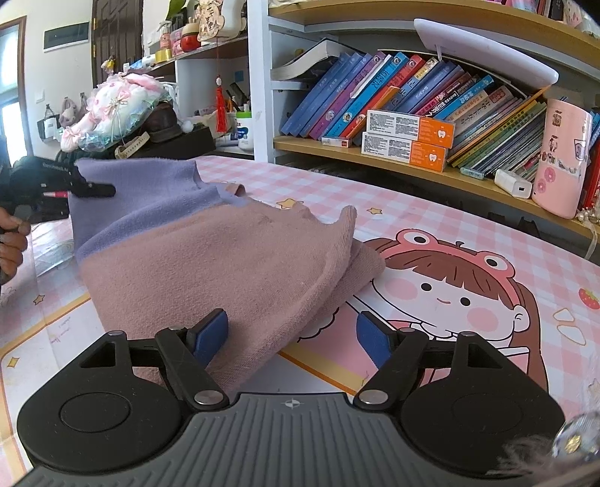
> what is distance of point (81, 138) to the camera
I'd estimate 516 mm.
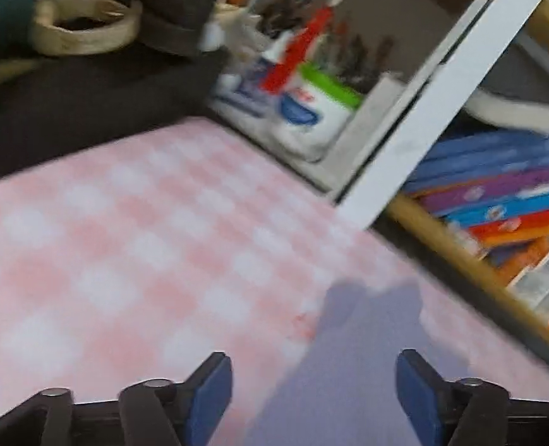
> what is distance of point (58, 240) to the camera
I'd estimate 223 mm.
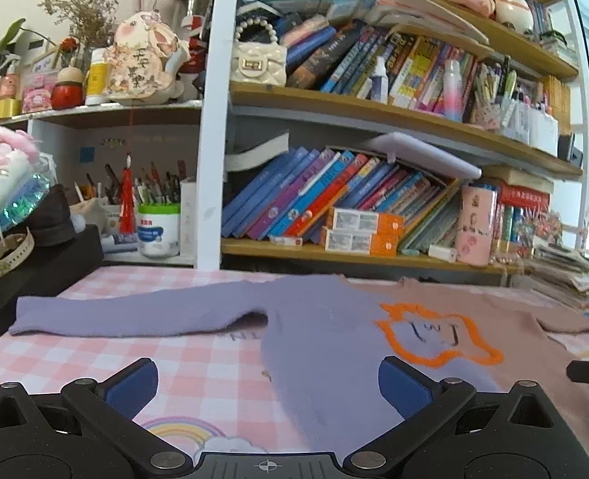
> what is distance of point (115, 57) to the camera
I'd estimate 496 mm.
